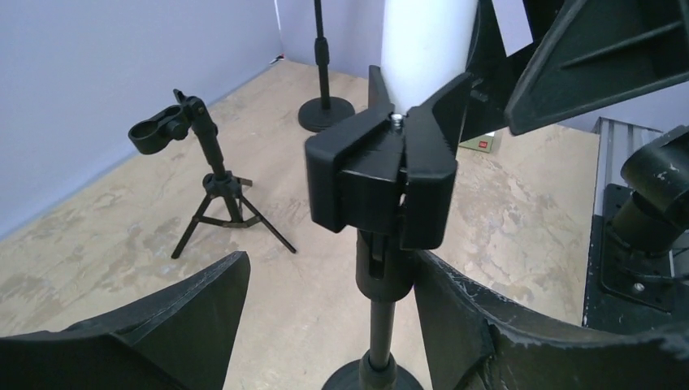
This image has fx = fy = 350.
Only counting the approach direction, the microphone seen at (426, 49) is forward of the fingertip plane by 3.5cm.
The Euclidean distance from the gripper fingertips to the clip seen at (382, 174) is 7.2cm.
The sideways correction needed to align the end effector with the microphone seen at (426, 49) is 3.4cm right.
